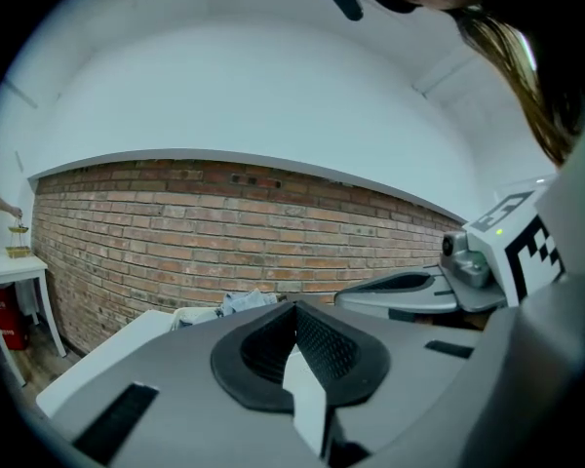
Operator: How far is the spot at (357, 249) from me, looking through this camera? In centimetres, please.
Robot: 72.2 cm
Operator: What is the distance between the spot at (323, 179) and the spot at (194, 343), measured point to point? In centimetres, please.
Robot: 74.2 cm
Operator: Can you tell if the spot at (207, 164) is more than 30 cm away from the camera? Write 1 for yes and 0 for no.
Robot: 1
